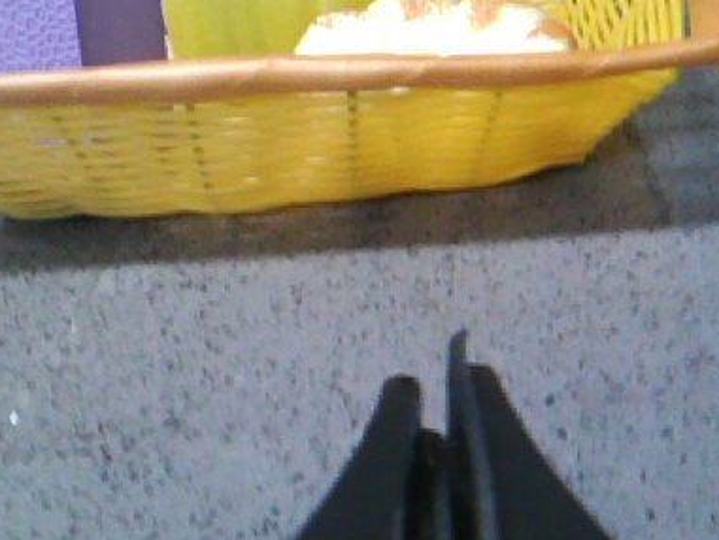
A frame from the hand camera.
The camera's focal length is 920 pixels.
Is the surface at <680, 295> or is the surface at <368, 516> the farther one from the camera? surface at <680, 295>
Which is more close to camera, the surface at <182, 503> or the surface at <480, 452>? surface at <480, 452>
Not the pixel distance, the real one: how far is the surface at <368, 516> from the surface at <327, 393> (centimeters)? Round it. 15
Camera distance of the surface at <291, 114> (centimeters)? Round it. 27
